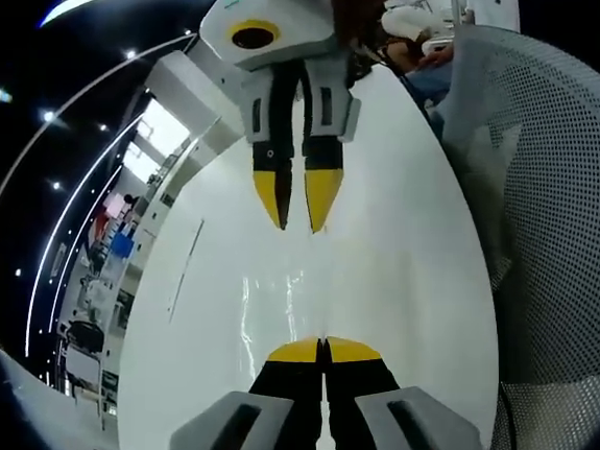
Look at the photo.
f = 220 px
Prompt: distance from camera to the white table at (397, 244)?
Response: 20.6 centimeters

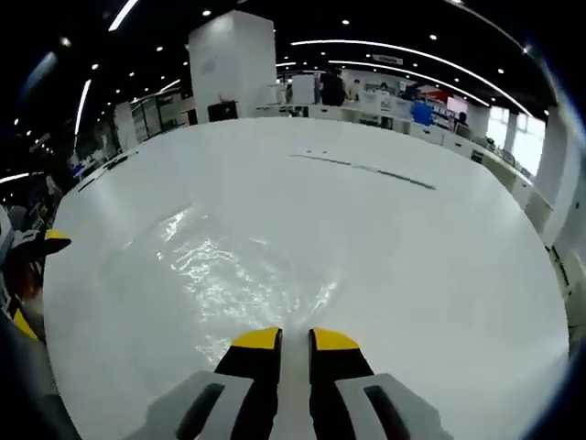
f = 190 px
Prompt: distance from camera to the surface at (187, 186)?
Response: 30.9 centimeters

